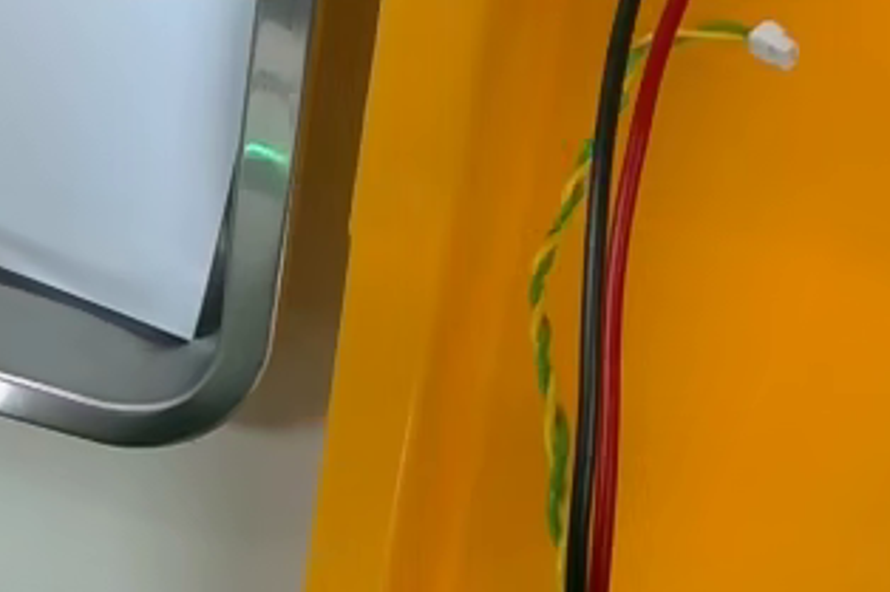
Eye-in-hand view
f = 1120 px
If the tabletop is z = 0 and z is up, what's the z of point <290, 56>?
approximately 0.03 m

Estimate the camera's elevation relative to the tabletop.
approximately 0.23 m

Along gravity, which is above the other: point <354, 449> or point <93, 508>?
point <354, 449>

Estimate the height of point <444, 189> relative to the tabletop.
approximately 0.07 m

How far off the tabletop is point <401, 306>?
approximately 0.07 m

